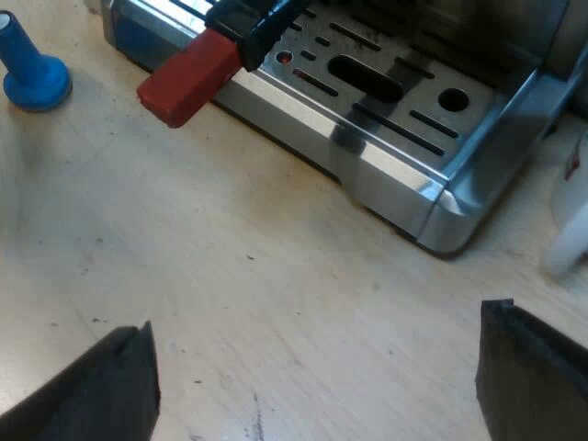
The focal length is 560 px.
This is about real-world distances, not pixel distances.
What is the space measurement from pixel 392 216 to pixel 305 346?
0.10 meters

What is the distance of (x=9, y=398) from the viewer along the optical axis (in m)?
0.34

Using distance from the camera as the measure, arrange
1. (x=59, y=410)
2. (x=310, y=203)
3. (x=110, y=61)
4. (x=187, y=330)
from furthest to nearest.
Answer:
1. (x=110, y=61)
2. (x=310, y=203)
3. (x=187, y=330)
4. (x=59, y=410)

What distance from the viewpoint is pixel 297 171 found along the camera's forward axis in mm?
407

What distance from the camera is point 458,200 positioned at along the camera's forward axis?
327mm

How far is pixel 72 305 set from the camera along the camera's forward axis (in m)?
0.37

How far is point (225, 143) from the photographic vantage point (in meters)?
0.42

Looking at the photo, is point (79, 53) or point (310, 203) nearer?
point (310, 203)

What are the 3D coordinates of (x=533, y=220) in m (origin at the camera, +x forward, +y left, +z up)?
(0.380, -0.155, 0.006)

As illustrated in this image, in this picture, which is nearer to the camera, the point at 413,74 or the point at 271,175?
the point at 413,74

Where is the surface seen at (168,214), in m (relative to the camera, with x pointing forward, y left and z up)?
(0.396, 0.094, 0.011)

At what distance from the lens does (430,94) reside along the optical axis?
0.36 m

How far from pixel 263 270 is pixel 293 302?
1.21 inches

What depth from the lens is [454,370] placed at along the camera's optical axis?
336 mm

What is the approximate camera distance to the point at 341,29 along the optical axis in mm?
392

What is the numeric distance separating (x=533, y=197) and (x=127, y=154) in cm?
29.3

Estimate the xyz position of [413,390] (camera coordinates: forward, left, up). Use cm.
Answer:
(33.2, -6.6, -9.4)

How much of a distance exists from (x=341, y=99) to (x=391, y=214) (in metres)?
0.08

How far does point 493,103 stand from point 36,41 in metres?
0.38

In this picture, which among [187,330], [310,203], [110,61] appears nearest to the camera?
[187,330]

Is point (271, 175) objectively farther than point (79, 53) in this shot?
No

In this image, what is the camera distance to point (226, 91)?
398mm

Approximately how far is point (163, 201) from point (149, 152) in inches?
1.78
